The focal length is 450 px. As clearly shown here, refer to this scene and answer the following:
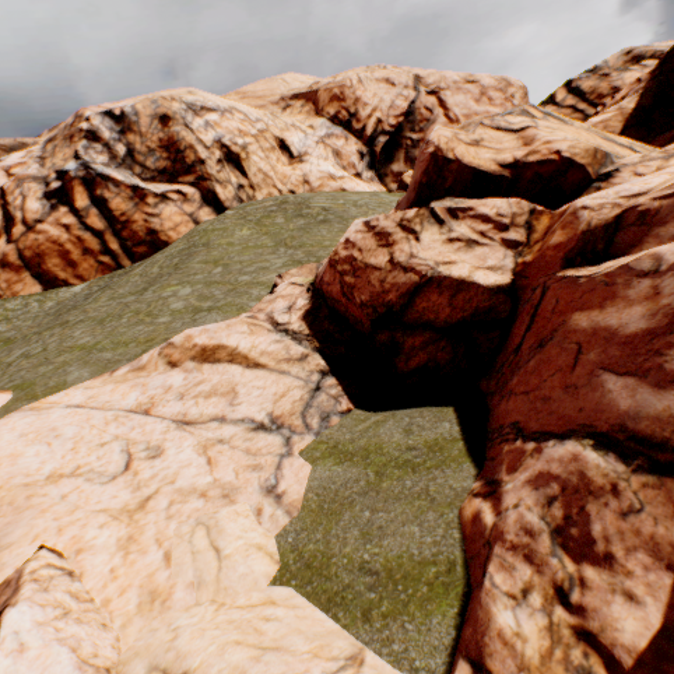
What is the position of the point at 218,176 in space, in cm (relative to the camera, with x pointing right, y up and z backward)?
(-1034, 1394, -3735)

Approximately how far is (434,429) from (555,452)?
3729 mm

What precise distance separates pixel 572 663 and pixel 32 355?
21449 millimetres

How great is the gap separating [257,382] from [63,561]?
6.08m

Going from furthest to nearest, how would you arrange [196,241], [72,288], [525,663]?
[72,288] → [196,241] → [525,663]

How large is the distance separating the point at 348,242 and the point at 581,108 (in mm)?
52642

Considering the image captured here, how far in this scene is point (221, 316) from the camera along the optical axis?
16.9m

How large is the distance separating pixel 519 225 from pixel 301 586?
9451 mm

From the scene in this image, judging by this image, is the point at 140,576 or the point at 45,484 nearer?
the point at 140,576

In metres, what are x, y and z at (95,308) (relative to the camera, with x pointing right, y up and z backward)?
(-13.40, 1.62, -23.53)

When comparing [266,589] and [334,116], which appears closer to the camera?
[266,589]

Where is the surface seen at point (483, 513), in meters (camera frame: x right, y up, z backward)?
(2.00, -2.45, -6.60)

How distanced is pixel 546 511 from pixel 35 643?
20.8 feet

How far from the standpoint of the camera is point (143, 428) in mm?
10286

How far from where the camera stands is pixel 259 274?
863 inches

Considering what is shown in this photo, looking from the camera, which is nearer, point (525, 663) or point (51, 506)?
point (525, 663)

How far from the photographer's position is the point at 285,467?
9714 mm

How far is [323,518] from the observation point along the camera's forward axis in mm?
8256

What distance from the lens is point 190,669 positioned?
5.35 meters

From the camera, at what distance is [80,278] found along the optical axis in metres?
34.0

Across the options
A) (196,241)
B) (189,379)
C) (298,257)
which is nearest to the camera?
(189,379)

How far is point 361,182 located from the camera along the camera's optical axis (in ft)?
161

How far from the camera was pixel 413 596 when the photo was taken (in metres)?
6.14
